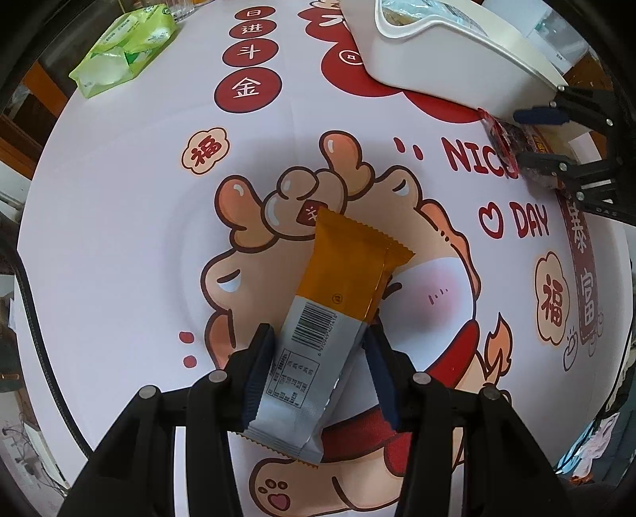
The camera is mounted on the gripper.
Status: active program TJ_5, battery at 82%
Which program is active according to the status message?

TJ_5

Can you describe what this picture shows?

A black gripper is at a wrapped packet on a white table surface decorated with a cartoon animal and red Chinese characters, with a white bin and a green package near the far edge.

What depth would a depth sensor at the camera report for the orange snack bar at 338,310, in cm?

approx. 11 centimetres

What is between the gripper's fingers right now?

An orange and white wrapped packet

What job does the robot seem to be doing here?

It seems to be picking up or putting down an item on the table.

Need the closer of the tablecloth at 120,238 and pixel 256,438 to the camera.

pixel 256,438

